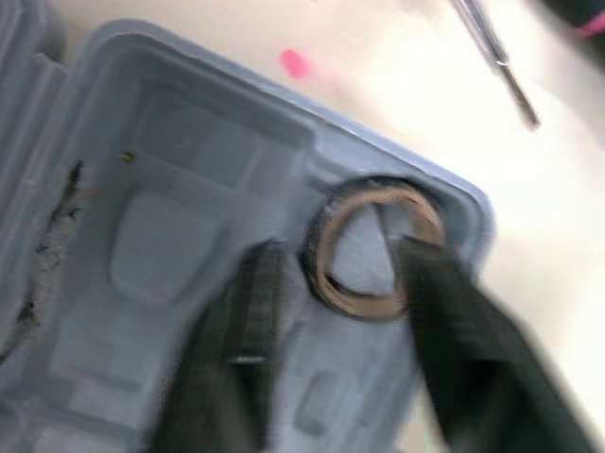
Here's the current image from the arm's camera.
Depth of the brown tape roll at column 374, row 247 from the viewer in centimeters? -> Close to 11.2 cm.
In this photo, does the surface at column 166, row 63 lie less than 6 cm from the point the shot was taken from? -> no
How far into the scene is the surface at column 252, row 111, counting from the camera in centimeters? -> Looks like 10.1 cm.
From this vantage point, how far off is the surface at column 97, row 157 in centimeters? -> It's 9.8 cm away.
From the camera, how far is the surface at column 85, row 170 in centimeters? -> Its depth is about 9.7 cm.
